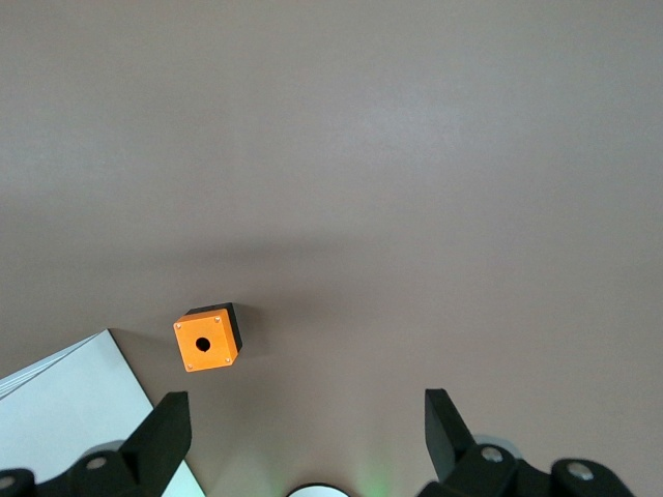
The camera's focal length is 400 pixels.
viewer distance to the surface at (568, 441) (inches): 26.2
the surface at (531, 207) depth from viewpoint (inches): 23.3
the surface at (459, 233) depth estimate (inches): 23.8
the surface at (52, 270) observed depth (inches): 24.9
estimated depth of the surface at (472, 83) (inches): 22.1
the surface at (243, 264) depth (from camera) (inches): 24.5
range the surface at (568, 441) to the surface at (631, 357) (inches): 6.8
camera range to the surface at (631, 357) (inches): 24.9
